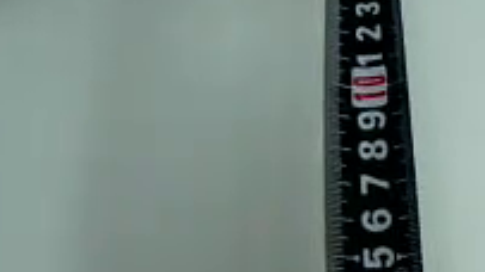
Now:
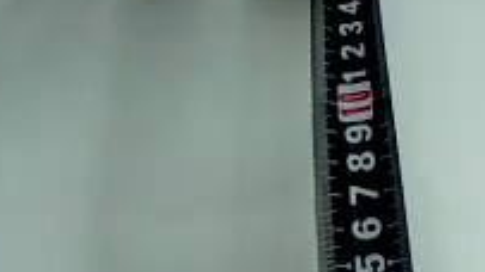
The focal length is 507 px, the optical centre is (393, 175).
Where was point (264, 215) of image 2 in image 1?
[288, 10]
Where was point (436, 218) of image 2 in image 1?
[435, 12]
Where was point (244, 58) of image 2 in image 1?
out of view
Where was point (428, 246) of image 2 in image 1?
[429, 32]
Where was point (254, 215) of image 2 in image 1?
[280, 11]
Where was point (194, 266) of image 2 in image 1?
[224, 50]
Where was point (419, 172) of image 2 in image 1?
out of view
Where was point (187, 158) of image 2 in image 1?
out of view
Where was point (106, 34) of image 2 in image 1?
out of view
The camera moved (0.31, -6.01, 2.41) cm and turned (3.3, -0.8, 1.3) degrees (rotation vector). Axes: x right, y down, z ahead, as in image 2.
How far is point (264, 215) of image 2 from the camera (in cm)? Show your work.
Match in image 1: (288, 10)
Lens distortion: too large to triangulate
Depth by eye ≈ 15.0 cm
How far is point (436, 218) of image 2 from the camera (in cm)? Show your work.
Match in image 1: (435, 12)
Lens distortion: too large to triangulate
Depth by eye ≈ 14.9 cm
